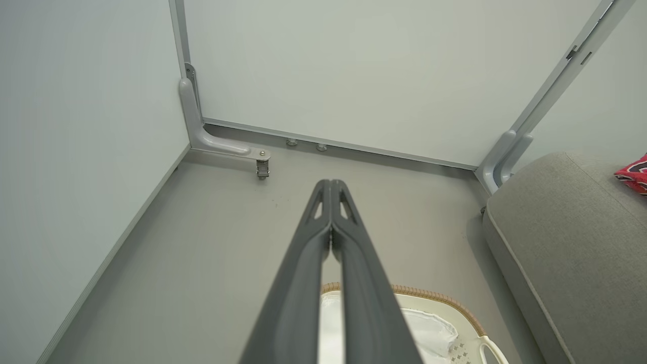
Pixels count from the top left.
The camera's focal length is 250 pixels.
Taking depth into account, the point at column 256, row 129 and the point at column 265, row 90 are 13.8 cm apart.
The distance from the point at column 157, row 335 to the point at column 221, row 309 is 10.8 cm.
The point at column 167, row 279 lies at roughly 47.6 cm from the camera.
